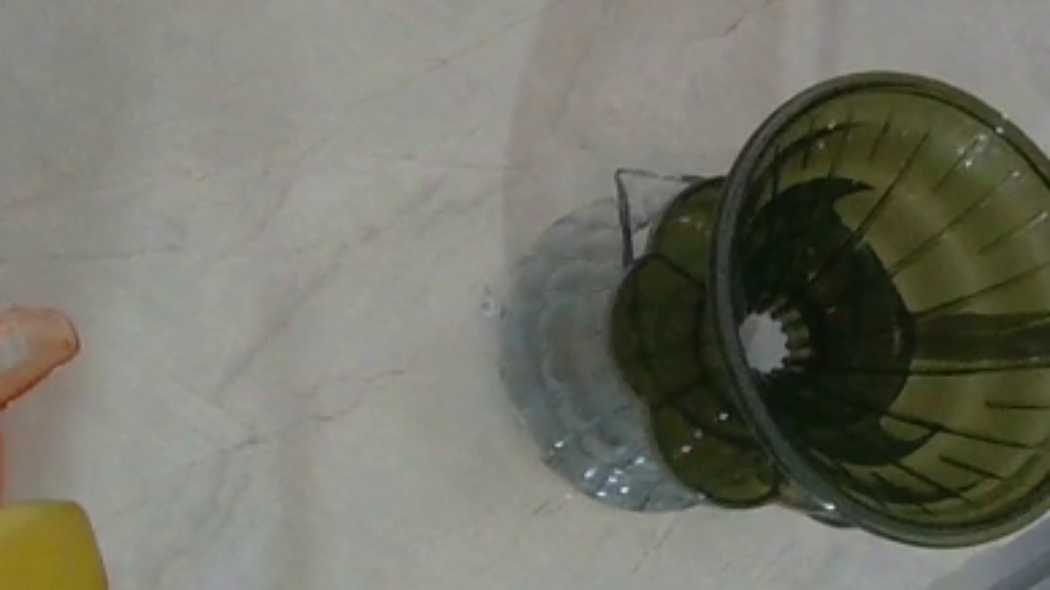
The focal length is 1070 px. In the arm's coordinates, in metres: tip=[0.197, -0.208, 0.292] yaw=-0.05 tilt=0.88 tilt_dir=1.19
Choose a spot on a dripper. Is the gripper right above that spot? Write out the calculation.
Dripper: at (910, 304)
Going straight down, the gripper lands at: (301, 559)
Gap right in the picture ~ 0.142 m
Gap up in the picture ~ 0.065 m
Picture right, in the arm's axes = (cos(yaw), sin(yaw)) = (cos(-0.05), sin(-0.05)) = (0.999, -0.050)
Picture up, in the arm's axes = (-sin(yaw), cos(yaw)) = (0.050, 0.999)
Move = gap right * picture right + gap up * picture up = 0.142 * (0.999, -0.050) + 0.065 * (0.050, 0.999) = (0.145, 0.058) m
New position = tip + move = (0.197, -0.208) + (0.145, 0.058) = (0.342, -0.150) m
Length of the move = sqrt(0.145**2 + 0.058**2) = 0.156 m
Lined up (within 0.02 m)? 0.156 >= 0.02, so no
